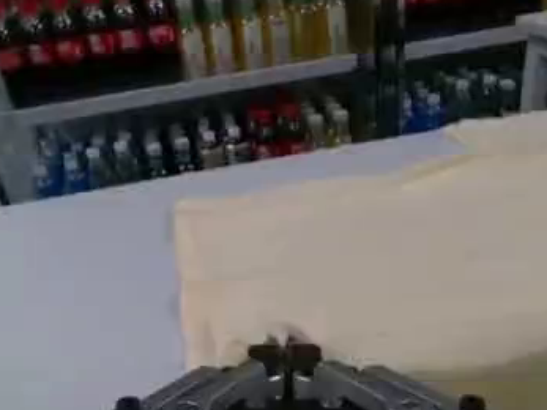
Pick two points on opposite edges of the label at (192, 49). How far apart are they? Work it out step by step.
True size ~ 10.2 cm
Endpoints: (190, 32), (197, 76)
Size in the image = sqrt((197 - 190)**2 + (76 - 32)**2) = 45 px
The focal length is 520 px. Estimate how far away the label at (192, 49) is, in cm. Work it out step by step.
Distance = focal length * true size / size in the image = 520 * 10.2 / 45 = 117.9 cm
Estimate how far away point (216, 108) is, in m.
1.51
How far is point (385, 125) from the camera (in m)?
1.35
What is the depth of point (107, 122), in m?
1.49
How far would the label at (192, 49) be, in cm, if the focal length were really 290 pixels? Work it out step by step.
Distance = focal length * true size / size in the image = 290 * 10.2 / 45 = 65.7 cm
